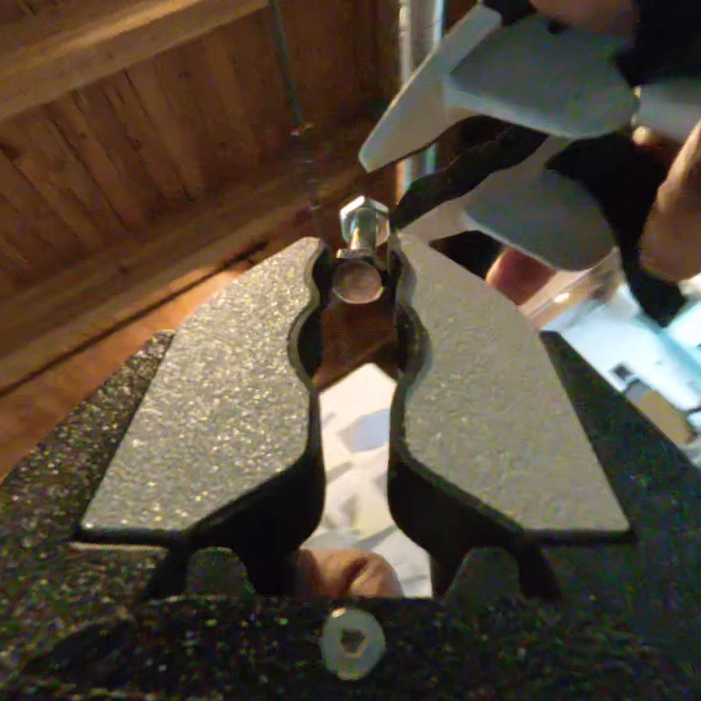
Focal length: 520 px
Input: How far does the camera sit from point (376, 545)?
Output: Roughly 750 mm.
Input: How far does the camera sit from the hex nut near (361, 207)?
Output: Roughly 140 mm.
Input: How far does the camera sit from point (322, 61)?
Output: Roughly 2876 mm.
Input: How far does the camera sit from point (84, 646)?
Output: Roughly 54 mm.
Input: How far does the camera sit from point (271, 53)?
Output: Roughly 2665 mm.
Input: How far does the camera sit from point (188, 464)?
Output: Roughly 74 mm.
